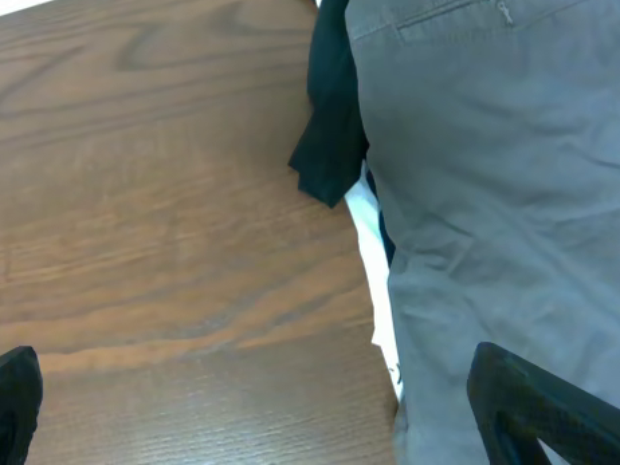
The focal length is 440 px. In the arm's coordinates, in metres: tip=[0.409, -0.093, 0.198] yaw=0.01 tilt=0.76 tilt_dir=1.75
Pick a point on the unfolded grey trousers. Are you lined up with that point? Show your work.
Unfolded grey trousers: at (524, 184)
Spot straight below the gripper: (301, 369)
Offset right in the picture ≈ 0.138 m
Offset up in the picture ≈ 0.107 m
Picture right, in the arm's axes = (cos(yaw), sin(yaw)) = (cos(0.01), sin(0.01)) = (1.000, 0.010)
Picture up, in the arm's axes = (-sin(yaw), cos(yaw)) = (-0.010, 1.000)
Move = offset right × picture right + offset up × picture up = 0.138 × (1.000, 0.010) + 0.107 × (-0.010, 1.000) = (0.137, 0.108) m
Target = tip + move = (0.409, -0.093) + (0.137, 0.108) = (0.546, 0.015) m
Distance to move = √(0.137² + 0.108²) = 0.174 m
Lined up (within 0.02 m)? 0.174 ≥ 0.02, so no
